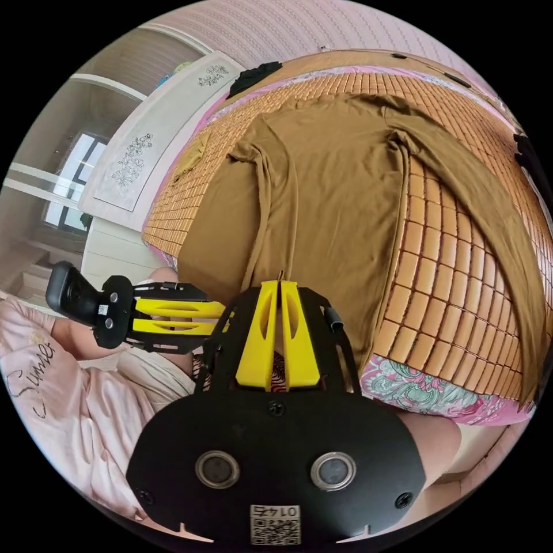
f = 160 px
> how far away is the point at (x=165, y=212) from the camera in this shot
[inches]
23.0 inches.
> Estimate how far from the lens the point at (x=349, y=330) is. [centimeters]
17.2 centimeters.
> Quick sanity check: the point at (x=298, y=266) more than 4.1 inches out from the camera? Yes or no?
Yes.
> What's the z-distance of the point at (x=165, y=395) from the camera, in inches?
8.6 inches.
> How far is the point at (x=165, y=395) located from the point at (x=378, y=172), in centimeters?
52.1 centimeters.
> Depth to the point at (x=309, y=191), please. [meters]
0.228 meters.
